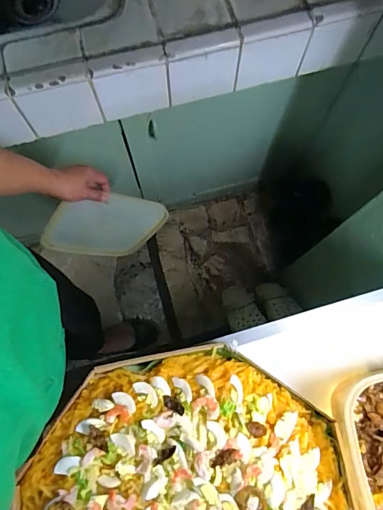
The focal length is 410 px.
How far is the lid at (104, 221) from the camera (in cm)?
79.9
